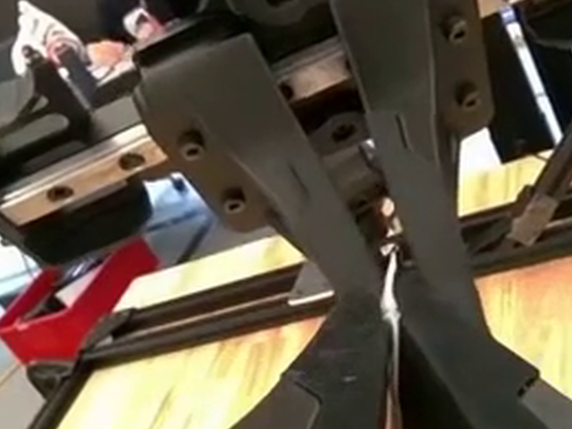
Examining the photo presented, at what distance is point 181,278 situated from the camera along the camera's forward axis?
92.4cm

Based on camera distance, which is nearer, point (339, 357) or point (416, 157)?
point (339, 357)

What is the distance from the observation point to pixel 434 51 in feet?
0.477

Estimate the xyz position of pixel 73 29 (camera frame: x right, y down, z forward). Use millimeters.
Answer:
(-1030, -900, 3477)

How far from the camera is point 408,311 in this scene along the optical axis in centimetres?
9.3

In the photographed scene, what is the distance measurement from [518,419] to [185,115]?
103 mm

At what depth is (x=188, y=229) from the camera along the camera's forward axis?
118.46 inches

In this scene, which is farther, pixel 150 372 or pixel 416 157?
pixel 150 372

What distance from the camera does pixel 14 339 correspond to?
2.583 metres

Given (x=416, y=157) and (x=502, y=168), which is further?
(x=502, y=168)

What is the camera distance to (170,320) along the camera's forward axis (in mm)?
824

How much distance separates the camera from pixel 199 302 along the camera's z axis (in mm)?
816

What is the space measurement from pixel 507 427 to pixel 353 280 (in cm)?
7.3

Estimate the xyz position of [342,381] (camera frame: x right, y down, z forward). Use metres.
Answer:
(0.006, 0.017, 0.073)

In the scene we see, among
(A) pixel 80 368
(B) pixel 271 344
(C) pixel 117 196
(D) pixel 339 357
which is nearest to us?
(D) pixel 339 357

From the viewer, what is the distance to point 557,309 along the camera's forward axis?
53.5cm

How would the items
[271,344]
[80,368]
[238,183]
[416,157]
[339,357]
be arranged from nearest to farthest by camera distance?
[339,357] < [416,157] < [238,183] < [271,344] < [80,368]

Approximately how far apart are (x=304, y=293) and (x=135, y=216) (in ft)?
1.653

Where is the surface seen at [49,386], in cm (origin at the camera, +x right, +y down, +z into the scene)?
(-27.2, 19.8, 83.4)

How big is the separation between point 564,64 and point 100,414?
0.876 metres

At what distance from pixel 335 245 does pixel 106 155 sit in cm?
6.8

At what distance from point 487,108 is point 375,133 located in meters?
0.048

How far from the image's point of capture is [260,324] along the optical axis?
0.721m
